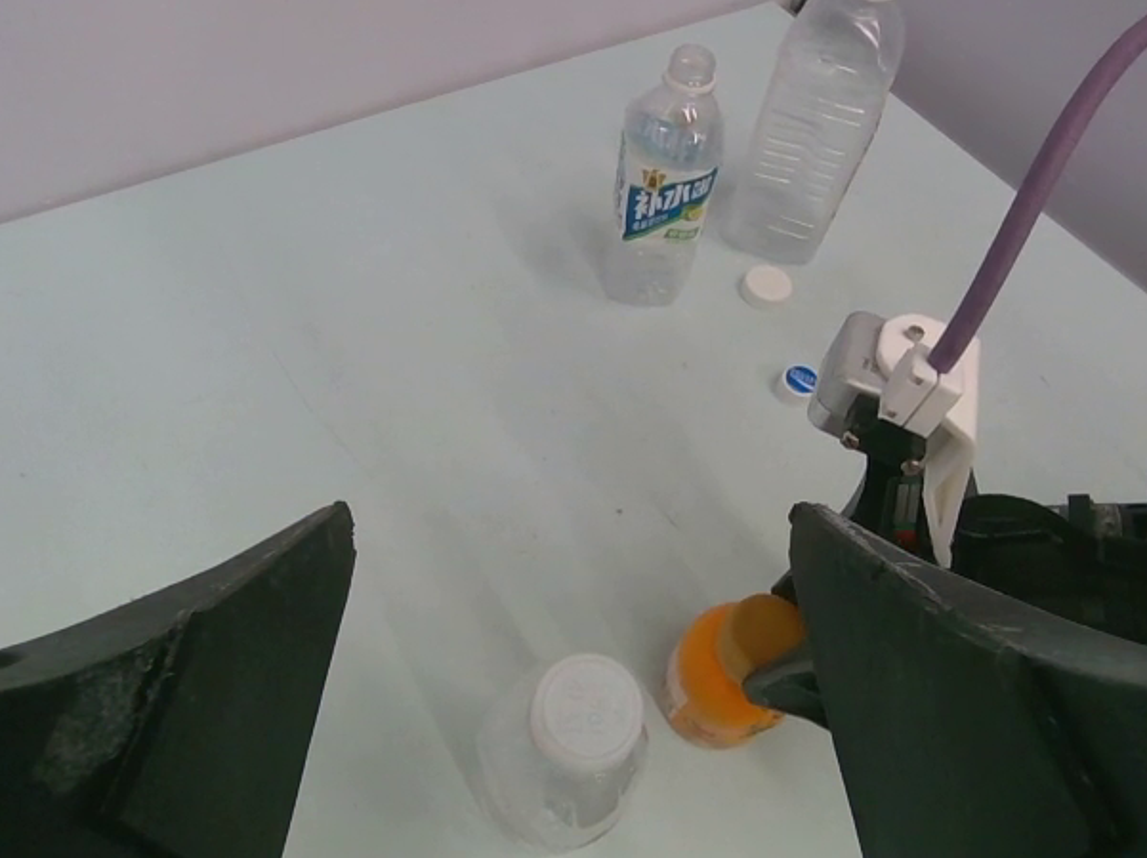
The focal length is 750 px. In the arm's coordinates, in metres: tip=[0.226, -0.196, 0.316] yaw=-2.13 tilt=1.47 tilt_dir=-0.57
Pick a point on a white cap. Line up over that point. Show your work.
White cap: at (586, 708)
Where the gripper would land: (541, 695)
Error right in the picture ≈ 0.017 m
Error up in the picture ≈ -0.002 m
Picture right, in the arm's axes = (cos(yaw), sin(yaw)) = (cos(-2.13), sin(-2.13)) = (-0.531, -0.848)
Picture up, in the arm's axes = (-sin(yaw), cos(yaw)) = (0.848, -0.531)
Move = error right · picture right + error up · picture up = 0.017 · (-0.531, -0.848) + (-0.002) · (0.848, -0.531) = (-0.011, -0.013) m
New position = tip + move = (0.226, -0.196) + (-0.011, -0.013) = (0.215, -0.209) m
Length of the move = √((-0.011)² + (-0.013)²) = 0.017 m
Already lined up (within 0.02 m)? 0.017 < 0.02, so yes
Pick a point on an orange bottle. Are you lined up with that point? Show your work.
Orange bottle: at (735, 637)
Where the gripper would land: (541, 695)
Error right in the picture ≈ 0.090 m
Error up in the picture ≈ 0.041 m
Picture right, in the arm's axes = (cos(yaw), sin(yaw)) = (cos(-2.13), sin(-2.13)) = (-0.531, -0.848)
Picture up, in the arm's axes = (-sin(yaw), cos(yaw)) = (0.848, -0.531)
Move = error right · picture right + error up · picture up = 0.090 · (-0.531, -0.848) + 0.041 · (0.848, -0.531) = (-0.013, -0.098) m
New position = tip + move = (0.226, -0.196) + (-0.013, -0.098) = (0.213, -0.294) m
Length of the move = √((-0.013)² + (-0.098)²) = 0.099 m
Lined up (within 0.02 m)? 0.099 ≥ 0.02, so no
